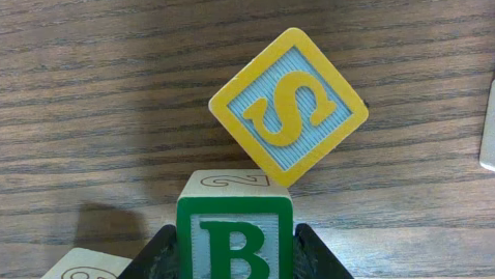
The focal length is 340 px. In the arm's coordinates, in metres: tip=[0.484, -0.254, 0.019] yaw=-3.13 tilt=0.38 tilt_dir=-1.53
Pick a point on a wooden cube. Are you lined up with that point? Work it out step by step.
Wooden cube: at (234, 213)
Spot straight below the gripper: (226, 244)
Offset right in the image ≈ 0.003 m
Offset up in the image ≈ 0.013 m
Image right, in the arm's axes = (cos(yaw), sin(yaw)) = (cos(-3.13), sin(-3.13)) = (-1.000, -0.012)
Image up, in the arm's axes = (-sin(yaw), cos(yaw)) = (0.012, -1.000)
Move = offset right × image right + offset up × image up = 0.003 × (-1.000, -0.012) + 0.013 × (0.012, -1.000) = (-0.003, -0.013) m
Goal = tip + move = (0.484, -0.254) + (-0.003, -0.013) = (0.481, -0.267) m
Distance to move = √((-0.003)² + (-0.013)²) = 0.013 m
Lined up (within 0.02 m)? 0.013 < 0.02, so yes
